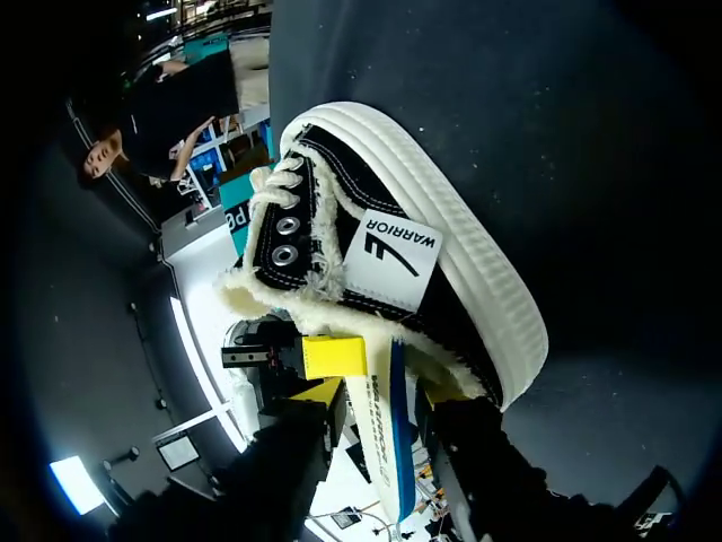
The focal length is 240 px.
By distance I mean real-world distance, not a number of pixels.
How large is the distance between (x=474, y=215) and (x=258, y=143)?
7.731ft

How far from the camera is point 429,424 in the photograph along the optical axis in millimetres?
77

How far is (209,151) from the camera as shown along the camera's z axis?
4.853 ft

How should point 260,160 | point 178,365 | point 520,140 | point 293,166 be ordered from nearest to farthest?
point 520,140
point 293,166
point 260,160
point 178,365

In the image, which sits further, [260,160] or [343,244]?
[260,160]

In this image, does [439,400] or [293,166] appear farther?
[293,166]

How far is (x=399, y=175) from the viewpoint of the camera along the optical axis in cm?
10.6

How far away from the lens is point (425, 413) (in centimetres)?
8.3

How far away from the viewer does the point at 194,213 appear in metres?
2.216

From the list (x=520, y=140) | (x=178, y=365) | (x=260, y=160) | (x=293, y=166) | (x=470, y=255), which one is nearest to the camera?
(x=520, y=140)

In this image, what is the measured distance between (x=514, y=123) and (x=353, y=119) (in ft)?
0.305

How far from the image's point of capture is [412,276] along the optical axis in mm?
92

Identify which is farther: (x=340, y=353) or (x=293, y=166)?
(x=293, y=166)

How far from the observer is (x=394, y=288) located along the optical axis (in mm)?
92

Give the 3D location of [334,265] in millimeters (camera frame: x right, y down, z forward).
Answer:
(-17, -8, 95)

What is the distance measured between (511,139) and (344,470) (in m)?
3.040

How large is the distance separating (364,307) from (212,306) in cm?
292.3

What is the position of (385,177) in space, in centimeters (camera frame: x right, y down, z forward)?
(0.5, -5.3, 10.7)

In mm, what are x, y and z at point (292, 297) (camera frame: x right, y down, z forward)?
(-32, 4, 87)

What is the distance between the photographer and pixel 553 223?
7.1 cm

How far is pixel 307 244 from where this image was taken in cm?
9.9

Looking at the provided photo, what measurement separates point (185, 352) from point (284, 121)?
2.834 m
